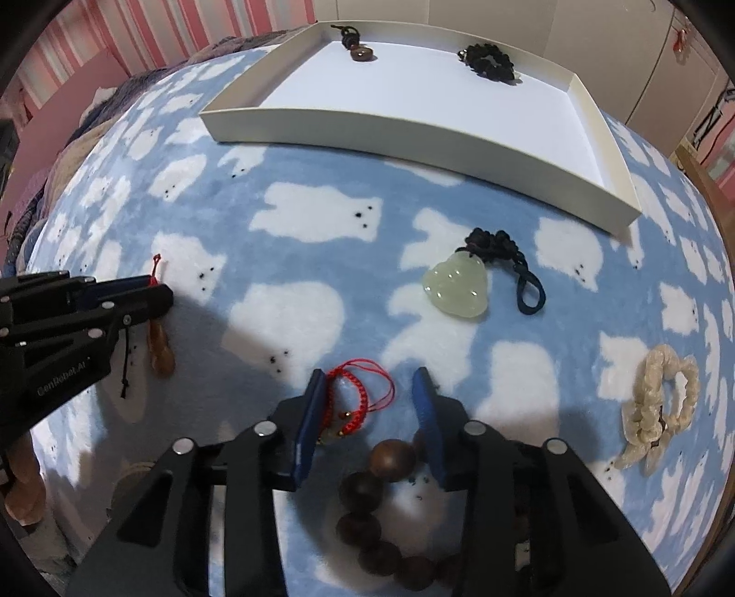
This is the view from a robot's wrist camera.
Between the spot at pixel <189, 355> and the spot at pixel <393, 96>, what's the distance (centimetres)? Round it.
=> about 25 centimetres
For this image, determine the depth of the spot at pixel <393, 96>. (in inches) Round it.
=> about 8 inches
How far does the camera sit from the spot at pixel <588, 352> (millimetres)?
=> about 122 millimetres
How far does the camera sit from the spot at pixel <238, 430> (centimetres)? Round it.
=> about 12 centimetres
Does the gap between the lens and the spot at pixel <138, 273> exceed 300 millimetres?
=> no
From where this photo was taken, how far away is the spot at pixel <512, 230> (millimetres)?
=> about 148 millimetres
